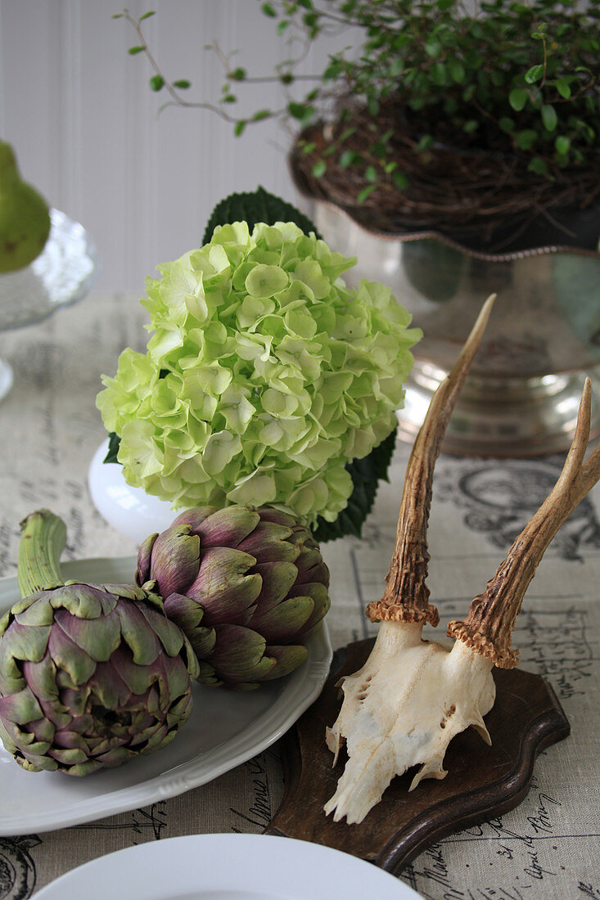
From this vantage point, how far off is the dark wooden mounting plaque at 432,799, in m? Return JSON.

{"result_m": 0.59}

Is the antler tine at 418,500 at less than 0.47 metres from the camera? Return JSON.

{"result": false}

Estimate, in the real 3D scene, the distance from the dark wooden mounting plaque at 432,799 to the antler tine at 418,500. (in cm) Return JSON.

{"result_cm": 15}

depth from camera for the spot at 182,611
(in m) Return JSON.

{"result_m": 0.60}

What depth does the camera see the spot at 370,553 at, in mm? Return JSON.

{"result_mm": 811}

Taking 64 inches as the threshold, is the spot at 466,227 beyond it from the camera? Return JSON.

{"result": false}

